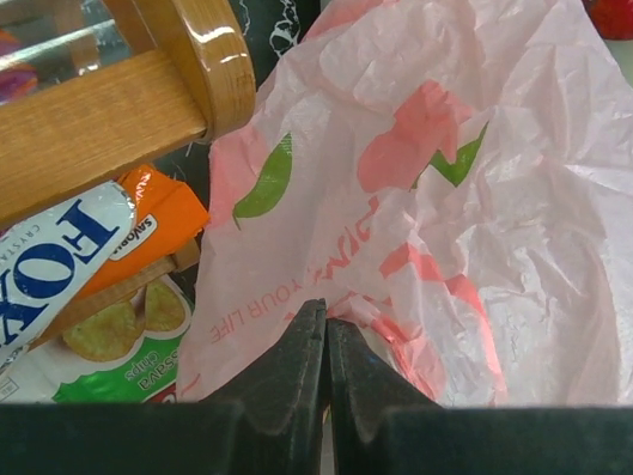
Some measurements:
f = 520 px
<question>From where this photo was taken, how far away is pixel column 562, row 38 (centimeters)?</question>
<answer>21.8</answer>
<question>Pixel column 549, row 121 — depth (centimeters)?</question>
<answer>20.1</answer>
<question>Compute the depth of pixel column 115, row 120 in camera coordinates. Measure in centimeters.</question>
<answer>10.5</answer>
<question>I want to know how far pixel column 93, row 247 is from the camera. Measure in centimeters.</question>
<answer>19.7</answer>
<question>What is the distance between the camera and pixel column 366, row 87 (centimeters)?</question>
<answer>22.2</answer>
<question>please estimate depth for pixel column 590, row 91
Measure in centimeters.</question>
<answer>20.8</answer>
